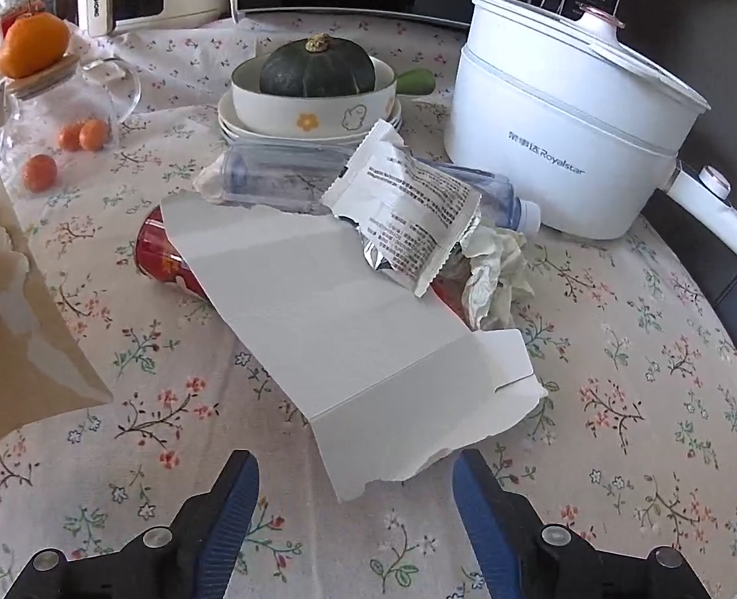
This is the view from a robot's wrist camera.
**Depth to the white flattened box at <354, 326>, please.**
Approximately 19.0 cm.

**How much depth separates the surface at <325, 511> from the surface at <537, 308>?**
I'd say 10.4 cm.

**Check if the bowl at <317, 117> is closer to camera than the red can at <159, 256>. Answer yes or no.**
no

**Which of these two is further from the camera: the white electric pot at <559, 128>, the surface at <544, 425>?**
The white electric pot at <559, 128> is further.

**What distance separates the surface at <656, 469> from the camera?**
The depth is 19.7 cm.

